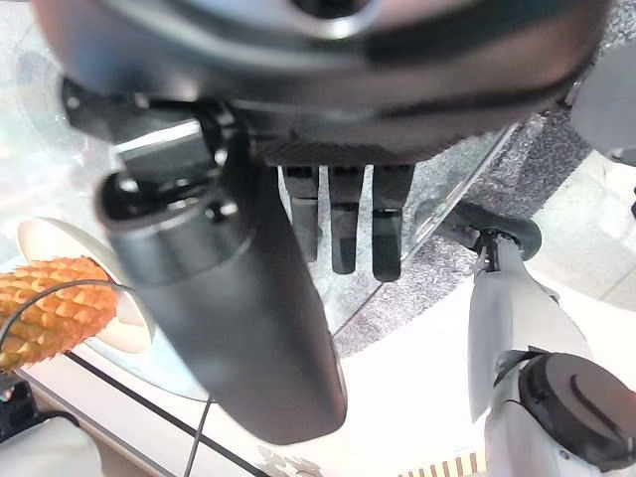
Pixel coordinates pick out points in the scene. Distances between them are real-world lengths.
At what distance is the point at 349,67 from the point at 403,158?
3.4 cm

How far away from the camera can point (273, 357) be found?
6.6 cm

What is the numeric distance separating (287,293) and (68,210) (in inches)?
13.51

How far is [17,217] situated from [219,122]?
476 millimetres

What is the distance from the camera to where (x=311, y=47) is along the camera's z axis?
40 mm

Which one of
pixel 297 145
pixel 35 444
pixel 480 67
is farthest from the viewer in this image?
pixel 35 444

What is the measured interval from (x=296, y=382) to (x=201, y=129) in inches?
2.31

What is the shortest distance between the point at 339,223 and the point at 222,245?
0.119 metres

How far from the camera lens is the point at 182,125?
1.91 inches

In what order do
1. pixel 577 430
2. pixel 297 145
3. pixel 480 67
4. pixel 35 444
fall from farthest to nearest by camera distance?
pixel 35 444
pixel 577 430
pixel 297 145
pixel 480 67

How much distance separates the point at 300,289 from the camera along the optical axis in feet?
0.220

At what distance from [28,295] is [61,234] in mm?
71

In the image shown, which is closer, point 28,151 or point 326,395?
point 326,395

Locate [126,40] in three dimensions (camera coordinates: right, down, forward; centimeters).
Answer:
(-2.5, -2.7, 3.9)

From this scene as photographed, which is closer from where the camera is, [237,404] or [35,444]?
[237,404]

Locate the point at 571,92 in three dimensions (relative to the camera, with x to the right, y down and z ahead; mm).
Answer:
(313, -190, 367)

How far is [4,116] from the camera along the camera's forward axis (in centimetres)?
27.0

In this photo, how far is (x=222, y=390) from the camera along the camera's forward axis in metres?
0.070

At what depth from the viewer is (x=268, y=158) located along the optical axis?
0.234ft

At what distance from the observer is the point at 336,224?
16.7 cm

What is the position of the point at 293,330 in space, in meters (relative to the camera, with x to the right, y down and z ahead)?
(-0.005, 0.018, 0.066)

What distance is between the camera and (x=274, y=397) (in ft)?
0.240

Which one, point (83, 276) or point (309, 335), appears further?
point (83, 276)
